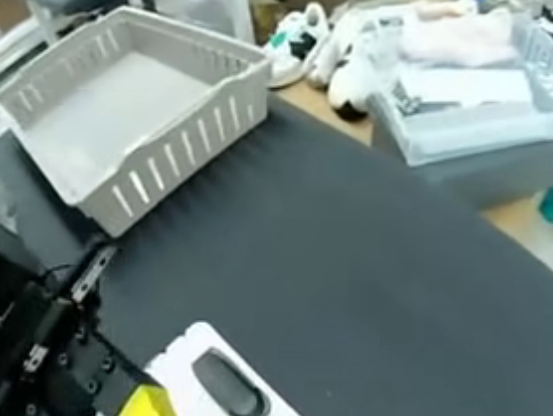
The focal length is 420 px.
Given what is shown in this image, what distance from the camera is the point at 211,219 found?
0.391 m

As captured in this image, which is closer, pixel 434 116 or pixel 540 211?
pixel 434 116

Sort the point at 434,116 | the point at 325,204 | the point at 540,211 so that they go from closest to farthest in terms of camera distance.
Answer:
1. the point at 325,204
2. the point at 434,116
3. the point at 540,211

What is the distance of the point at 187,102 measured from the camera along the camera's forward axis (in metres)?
0.511

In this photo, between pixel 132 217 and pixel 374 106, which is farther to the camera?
pixel 374 106

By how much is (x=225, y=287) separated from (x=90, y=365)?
0.193 metres

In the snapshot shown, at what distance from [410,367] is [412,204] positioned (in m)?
0.153

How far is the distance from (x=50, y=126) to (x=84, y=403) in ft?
1.610

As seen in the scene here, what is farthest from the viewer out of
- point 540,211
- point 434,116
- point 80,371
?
point 540,211

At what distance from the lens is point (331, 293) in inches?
12.89

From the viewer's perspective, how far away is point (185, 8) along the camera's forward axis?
1.967 meters

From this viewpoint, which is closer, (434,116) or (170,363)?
(170,363)

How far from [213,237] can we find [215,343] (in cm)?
10.4

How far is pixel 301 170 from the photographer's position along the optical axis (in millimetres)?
414

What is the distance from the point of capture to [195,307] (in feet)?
1.101

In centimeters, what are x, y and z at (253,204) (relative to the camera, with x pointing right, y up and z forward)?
(-2.1, 0.4, 39.5)

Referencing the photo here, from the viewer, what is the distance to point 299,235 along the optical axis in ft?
1.199

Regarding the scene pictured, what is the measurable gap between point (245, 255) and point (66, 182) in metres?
0.256

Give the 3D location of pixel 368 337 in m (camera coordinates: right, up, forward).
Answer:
(0.070, -0.097, 0.300)

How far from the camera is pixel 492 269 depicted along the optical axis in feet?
1.048

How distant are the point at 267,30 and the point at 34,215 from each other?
1.380m

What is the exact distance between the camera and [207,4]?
6.256 feet

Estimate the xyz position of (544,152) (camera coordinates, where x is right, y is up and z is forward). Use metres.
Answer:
(0.425, 0.105, 0.574)
